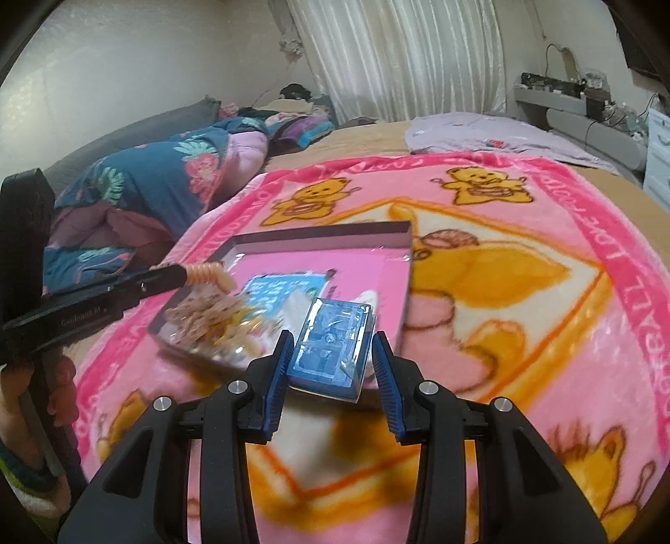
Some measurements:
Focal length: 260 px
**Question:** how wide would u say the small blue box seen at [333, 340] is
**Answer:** 3.2cm

